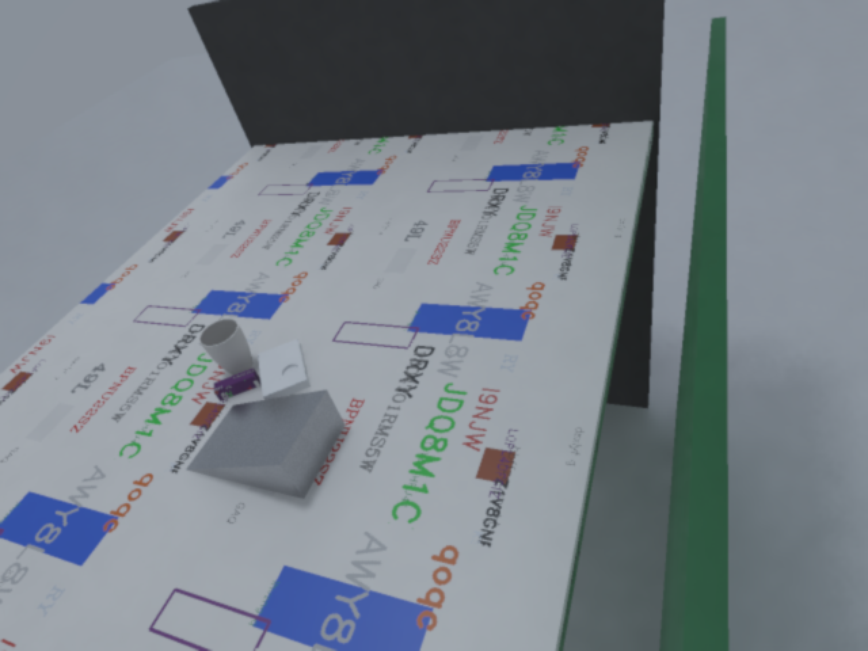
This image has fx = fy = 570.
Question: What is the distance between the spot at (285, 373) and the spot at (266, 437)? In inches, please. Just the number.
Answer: 5

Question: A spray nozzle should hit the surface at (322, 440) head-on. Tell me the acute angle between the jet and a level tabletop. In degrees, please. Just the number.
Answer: 0

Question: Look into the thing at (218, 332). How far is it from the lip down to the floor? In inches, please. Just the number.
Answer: 2

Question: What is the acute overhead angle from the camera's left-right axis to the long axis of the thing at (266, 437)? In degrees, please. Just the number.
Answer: 21

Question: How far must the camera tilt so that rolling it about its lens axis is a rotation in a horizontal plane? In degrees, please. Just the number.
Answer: 49

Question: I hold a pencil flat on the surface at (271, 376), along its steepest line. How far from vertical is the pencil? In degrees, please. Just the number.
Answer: 90

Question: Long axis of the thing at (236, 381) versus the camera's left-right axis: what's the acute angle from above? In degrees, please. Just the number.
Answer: 17

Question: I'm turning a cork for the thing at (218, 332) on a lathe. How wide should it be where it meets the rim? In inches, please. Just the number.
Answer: 2

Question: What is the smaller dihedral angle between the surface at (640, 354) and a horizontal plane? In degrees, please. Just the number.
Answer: 90

